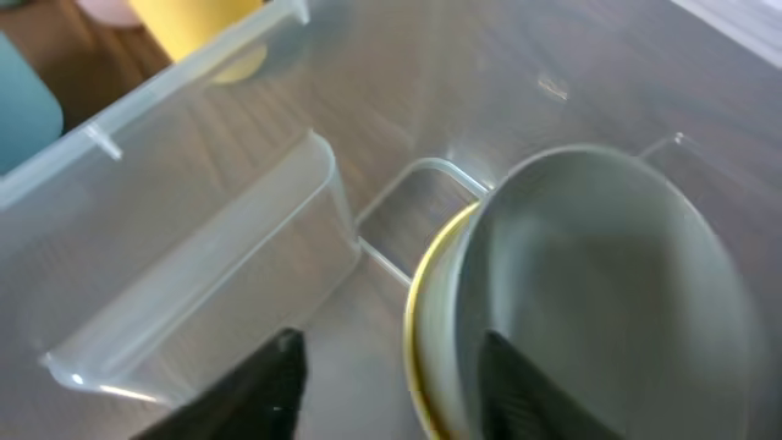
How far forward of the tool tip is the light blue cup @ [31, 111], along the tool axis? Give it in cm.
12.0 cm
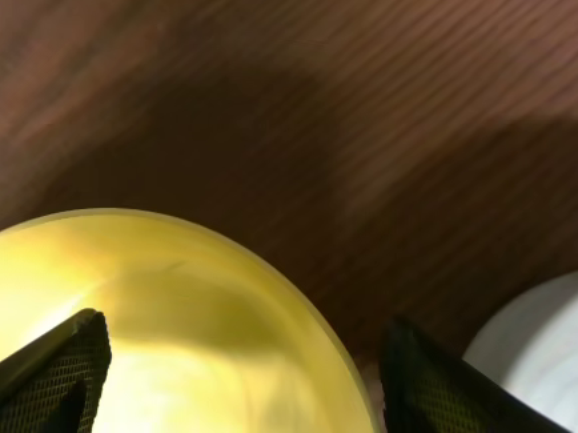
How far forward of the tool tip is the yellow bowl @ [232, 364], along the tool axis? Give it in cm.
2.5 cm
